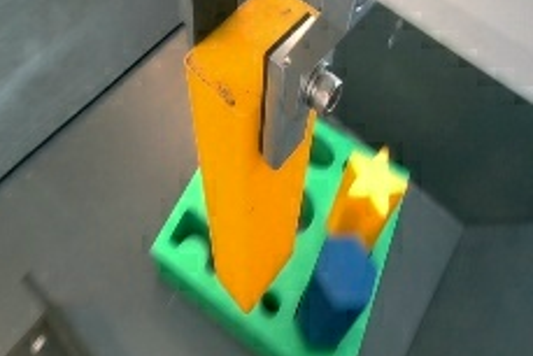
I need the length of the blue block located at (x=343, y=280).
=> 9.5 centimeters.
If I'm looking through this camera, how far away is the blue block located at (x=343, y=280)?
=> 28.5 centimeters.
